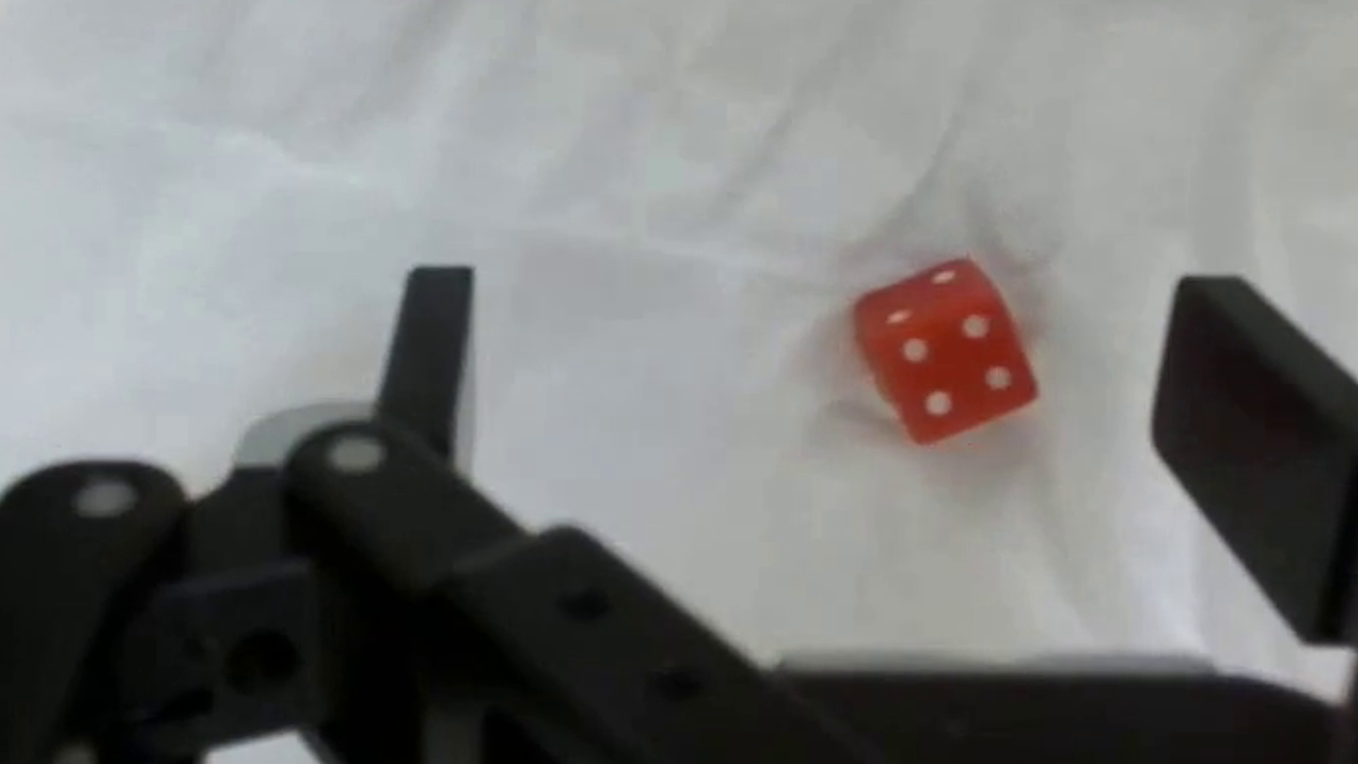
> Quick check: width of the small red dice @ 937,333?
Something like 1.7 cm.
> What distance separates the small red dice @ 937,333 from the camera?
It's roughly 16.9 cm from the lens.
